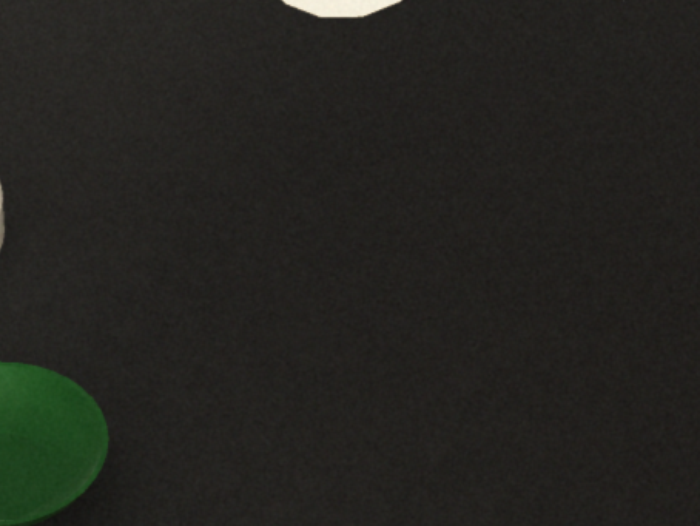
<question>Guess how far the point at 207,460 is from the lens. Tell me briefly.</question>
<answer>Somewhere near 4.0ft.</answer>
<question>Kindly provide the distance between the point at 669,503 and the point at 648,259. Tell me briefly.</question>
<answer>Around 0.7ft.</answer>
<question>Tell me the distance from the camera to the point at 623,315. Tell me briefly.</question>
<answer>Maybe 4.4ft.</answer>
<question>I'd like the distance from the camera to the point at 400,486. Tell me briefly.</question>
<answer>Its depth is about 4.0ft.</answer>
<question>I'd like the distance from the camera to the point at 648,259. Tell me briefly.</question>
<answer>About 4.5ft from the camera.</answer>
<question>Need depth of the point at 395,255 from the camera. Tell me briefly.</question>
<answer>About 4.5ft from the camera.</answer>
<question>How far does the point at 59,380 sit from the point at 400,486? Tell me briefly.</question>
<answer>Roughly 0.7ft in a straight line.</answer>
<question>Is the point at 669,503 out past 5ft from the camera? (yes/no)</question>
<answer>No.</answer>
